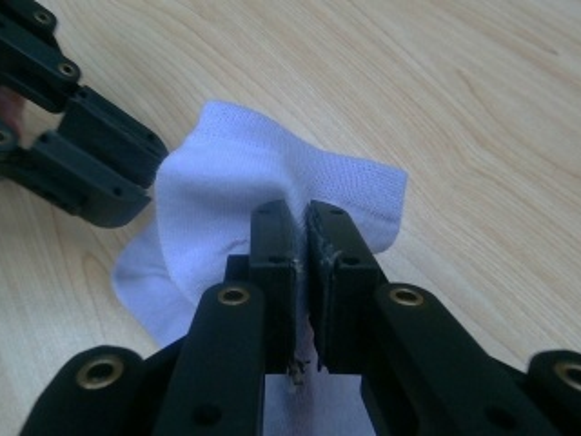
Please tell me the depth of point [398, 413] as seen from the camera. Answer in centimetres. Maybe 6.3 centimetres.
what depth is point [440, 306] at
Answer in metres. That's 0.069 metres.
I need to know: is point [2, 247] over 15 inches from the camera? no
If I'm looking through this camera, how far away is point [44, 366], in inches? Approximately 5.9 inches.
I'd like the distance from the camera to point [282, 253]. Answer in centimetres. It's roughly 7.6 centimetres from the lens.
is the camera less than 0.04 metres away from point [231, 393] no
